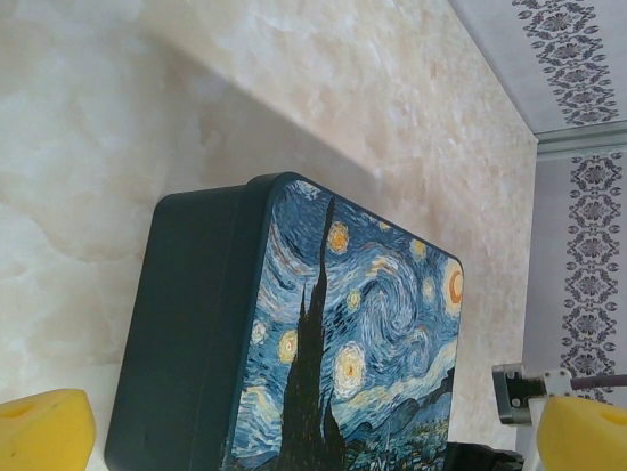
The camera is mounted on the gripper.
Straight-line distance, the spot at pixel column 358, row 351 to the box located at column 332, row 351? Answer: 1.9 centimetres
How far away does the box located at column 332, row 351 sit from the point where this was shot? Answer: 17.4 centimetres
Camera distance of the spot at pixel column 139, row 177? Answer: 19.4 centimetres
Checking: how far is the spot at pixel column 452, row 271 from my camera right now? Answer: 26.2 centimetres
